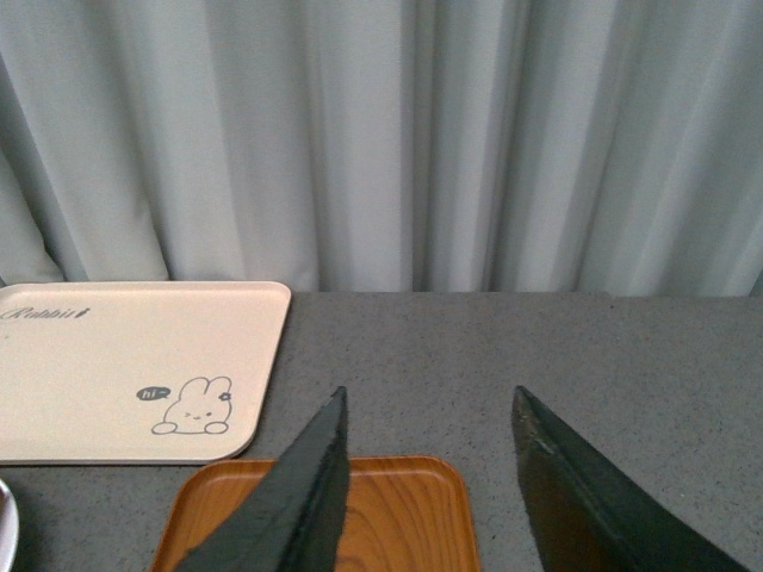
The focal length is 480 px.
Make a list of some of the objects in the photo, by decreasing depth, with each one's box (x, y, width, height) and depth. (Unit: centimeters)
beige rabbit cutting board: [0, 282, 291, 182]; 48.5 cm
brown wooden tray: [151, 456, 329, 116]; 35.1 cm

